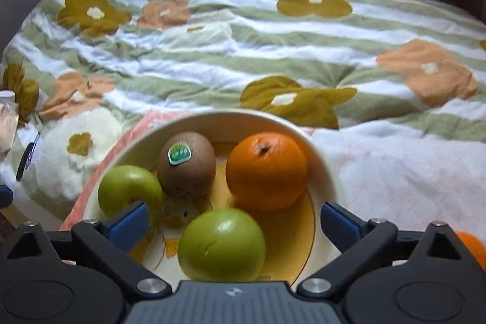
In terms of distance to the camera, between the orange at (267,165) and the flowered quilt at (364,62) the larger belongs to the flowered quilt.
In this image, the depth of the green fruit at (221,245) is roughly 131 mm.
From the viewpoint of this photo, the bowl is 184 mm away.
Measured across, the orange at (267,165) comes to 59 mm.
